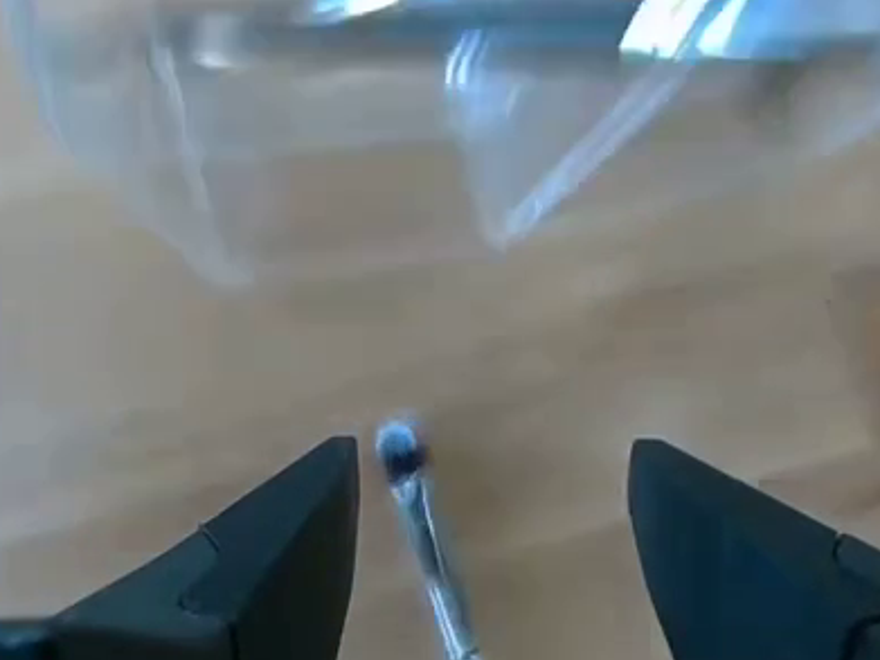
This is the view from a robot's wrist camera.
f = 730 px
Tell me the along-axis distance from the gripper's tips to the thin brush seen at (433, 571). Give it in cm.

1.9

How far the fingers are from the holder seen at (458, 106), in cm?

7.5

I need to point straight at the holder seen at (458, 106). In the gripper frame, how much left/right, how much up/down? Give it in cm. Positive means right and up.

[-0.7, 5.2]

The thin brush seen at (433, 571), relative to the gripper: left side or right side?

left

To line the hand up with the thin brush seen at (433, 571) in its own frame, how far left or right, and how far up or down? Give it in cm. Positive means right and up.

[-1.1, -3.1]

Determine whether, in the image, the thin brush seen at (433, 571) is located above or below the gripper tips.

below

